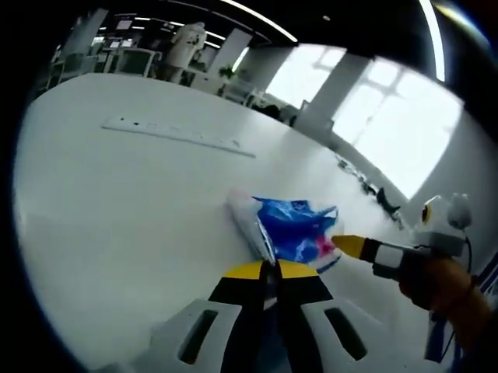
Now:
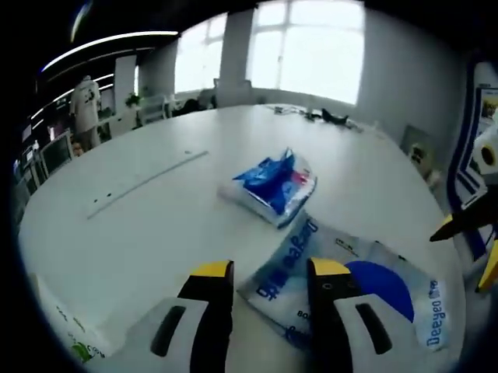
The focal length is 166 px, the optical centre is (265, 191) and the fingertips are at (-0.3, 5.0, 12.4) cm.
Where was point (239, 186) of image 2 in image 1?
[252, 207]
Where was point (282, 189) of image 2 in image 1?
[298, 244]
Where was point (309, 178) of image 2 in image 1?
[332, 252]
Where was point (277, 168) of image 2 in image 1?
[308, 216]
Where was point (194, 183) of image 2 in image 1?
[217, 175]
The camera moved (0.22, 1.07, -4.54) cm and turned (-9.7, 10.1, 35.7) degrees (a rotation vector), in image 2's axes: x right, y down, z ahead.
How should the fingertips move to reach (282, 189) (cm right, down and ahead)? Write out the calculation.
In image 1: (298, 244)
Lens distortion: small
With the camera's turn undone = (298, 244) rotated by (9.7, -10.1, -35.7) degrees = (284, 196)
Disparity in y = 196 − 189 = 7 px, too small to triangulate
Depth by eye ≈ 23.1 cm
Right of the camera = (x − centre x) × depth / focal length = (282 − 265) × 23.1 / 166 = 2.4 cm
Down from the camera = (y − centre y) × depth / focal length = (189 − 191) × 23.1 / 166 = -0.3 cm
Offset = (right, down, depth) − fingertips = (2.4, -0.3, 23.1) − (-0.3, 5.0, 12.4) = (2.7, -5.3, 10.7) cm
Would the fingertips close on that exact spot? no
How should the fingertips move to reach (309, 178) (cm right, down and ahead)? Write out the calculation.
In image 1: (332, 252)
Lens distortion: too large to triangulate
Depth by eye ≈ 27.4 cm
Right of the camera ≈ 7.4 cm
Down from the camera ≈ -2.3 cm
Offset = (right, down, depth) − fingertips = (7.4, -2.3, 27.4) − (-0.3, 5.0, 12.4) = (7.7, -7.3, 15.0) cm
Would the fingertips close on that exact spot? no
